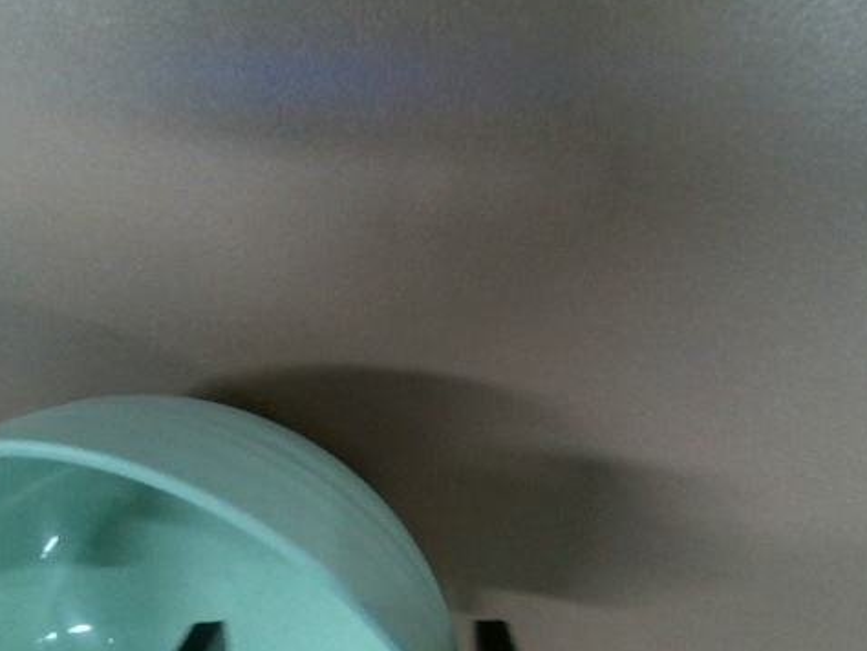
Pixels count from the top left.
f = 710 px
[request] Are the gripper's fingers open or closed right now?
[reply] Open, with a gap between them
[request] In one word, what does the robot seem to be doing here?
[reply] Grasping
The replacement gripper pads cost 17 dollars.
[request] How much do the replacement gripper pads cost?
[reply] 17 dollars
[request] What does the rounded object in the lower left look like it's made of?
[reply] Glossy plastic or ceramic
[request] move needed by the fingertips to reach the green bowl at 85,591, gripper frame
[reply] 0.076 m to the left, then 0.000 m up, then 0.034 m forward
